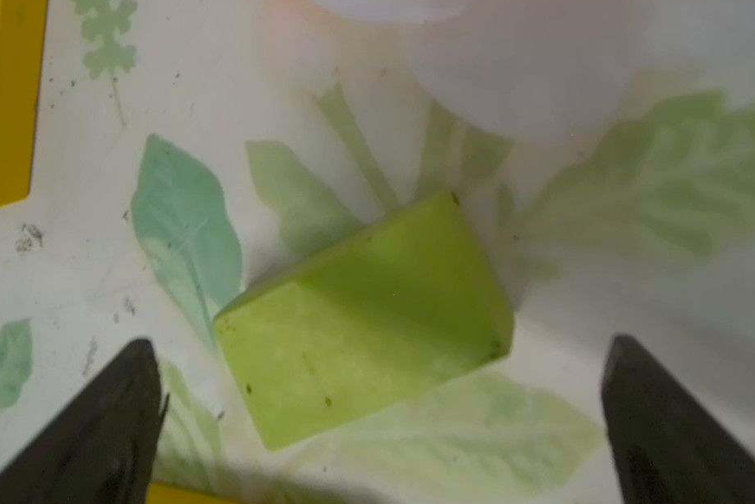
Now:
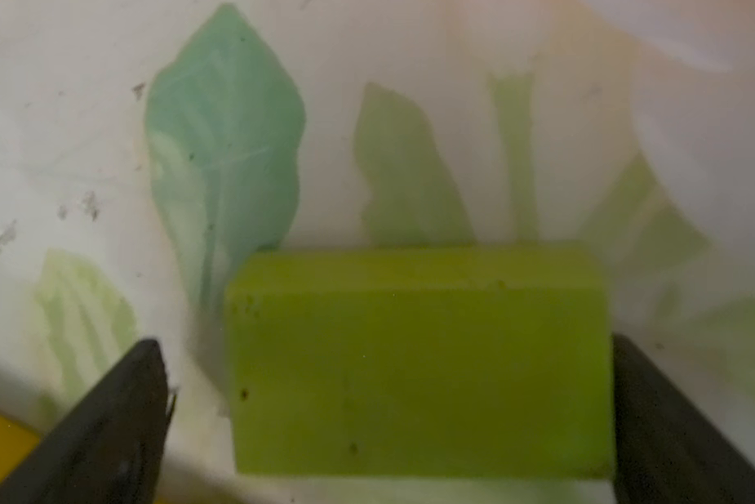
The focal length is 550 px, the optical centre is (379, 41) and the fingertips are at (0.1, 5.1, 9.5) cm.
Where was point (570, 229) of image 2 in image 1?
[413, 178]
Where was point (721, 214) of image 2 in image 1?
[510, 114]
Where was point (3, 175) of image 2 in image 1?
[78, 309]
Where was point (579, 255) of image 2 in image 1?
[426, 193]
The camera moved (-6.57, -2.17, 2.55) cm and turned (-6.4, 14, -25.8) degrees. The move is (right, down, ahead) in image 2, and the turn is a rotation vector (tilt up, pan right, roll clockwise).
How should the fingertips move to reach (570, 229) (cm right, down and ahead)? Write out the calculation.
In image 1: (413, 178)
Lens distortion: small
Without the rotation = (413, 178) rotated by (6.4, -14, 25.8) degrees = (232, 90)
Shift in x = 232 - 570 = -338 px
Pixels from centre = 232 - 379 = -147 px
Depth = (focal length · move right - pixels from centre · move ahead) / shift = (550 · (-6.57) - (-147) · 2.55) / (-338) = (-3613.5 - (-374.85)) / (-338) = -3238.65 / (-338) = 9.6 cm
Right of the camera ≈ 3.3 cm
Down from the camera ≈ 3.1 cm
From the fingertips = (right, down, depth) - fingertips = (3.3, 3.1, 9.6) - (0.1, 5.1, 9.5) = (3.2, -2.0, 0.1) cm
Would the fingertips close on that exact spot? maybe
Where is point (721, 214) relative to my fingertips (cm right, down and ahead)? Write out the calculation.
In image 1: (510, 114)
Lens distortion: small
Without the rotation = (510, 114) rotated by (6.4, -14, 25.8) degrees = (347, 72)
Shift in x = 347 - 721 = -374 px
Pixels from centre = 347 - 379 = -32 px
Depth = (focal length · move right - pixels from centre · move ahead) / shift = (550 · (-6.57) - (-32) · 2.55) / (-374) = (-3613.5 - (-81.6)) / (-374) = -3531.9 / (-374) = 9.4 cm
Right of the camera ≈ 5.9 cm
Down from the camera ≈ 2.8 cm
From the fingertips = (right, down, depth) - fingertips = (5.9, 2.8, 9.4) - (0.1, 5.1, 9.5) = (5.8, -2.3, -0.1) cm
Would the fingertips close on that exact spot? no
